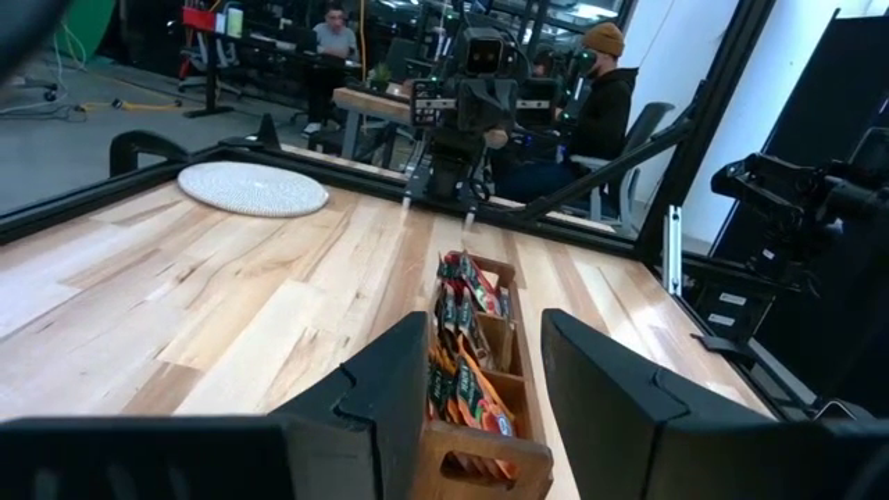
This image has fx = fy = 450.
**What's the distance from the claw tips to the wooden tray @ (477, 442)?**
approx 14.2 cm

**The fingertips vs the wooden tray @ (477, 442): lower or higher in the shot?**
higher

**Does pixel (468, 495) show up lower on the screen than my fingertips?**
yes

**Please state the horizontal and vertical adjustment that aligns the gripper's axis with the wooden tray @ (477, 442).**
0.5 cm to the right; 11.3 cm down

